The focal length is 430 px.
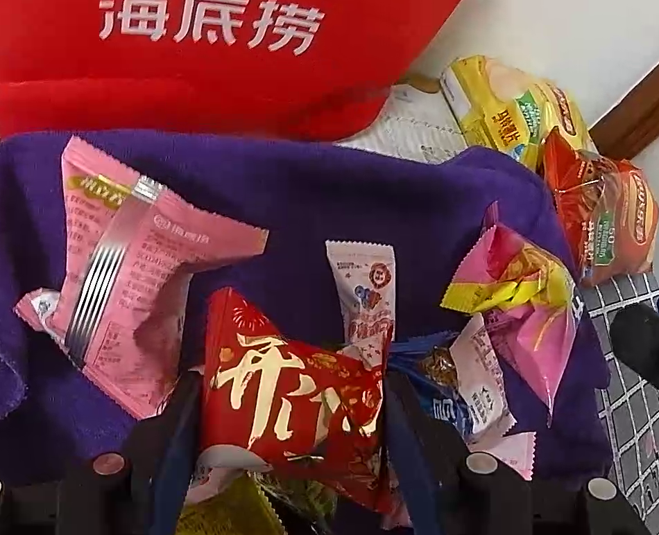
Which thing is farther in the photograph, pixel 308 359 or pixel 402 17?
pixel 402 17

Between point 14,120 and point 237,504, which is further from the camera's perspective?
point 14,120

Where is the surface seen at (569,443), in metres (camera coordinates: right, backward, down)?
(0.154, -0.222, 0.109)

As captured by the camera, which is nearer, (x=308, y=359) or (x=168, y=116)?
(x=308, y=359)

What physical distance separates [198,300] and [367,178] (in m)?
0.111

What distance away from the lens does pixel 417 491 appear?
0.080 m

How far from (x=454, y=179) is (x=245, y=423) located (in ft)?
0.679

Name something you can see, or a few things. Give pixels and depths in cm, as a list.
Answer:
- purple towel [299,179]: 21.4 cm
- large pink packet [133,264]: 12.4 cm

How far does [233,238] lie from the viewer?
0.150 metres

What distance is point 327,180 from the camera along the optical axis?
0.221 metres

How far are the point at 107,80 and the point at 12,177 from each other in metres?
0.064

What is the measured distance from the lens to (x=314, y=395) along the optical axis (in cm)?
10.3

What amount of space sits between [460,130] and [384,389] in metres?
0.289

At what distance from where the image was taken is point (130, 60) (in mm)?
161

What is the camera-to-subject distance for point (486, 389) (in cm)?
20.9

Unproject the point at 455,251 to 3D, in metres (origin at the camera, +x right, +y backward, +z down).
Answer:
(0.078, -0.256, -0.010)

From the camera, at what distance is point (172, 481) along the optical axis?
78 mm

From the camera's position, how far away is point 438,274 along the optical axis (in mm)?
247
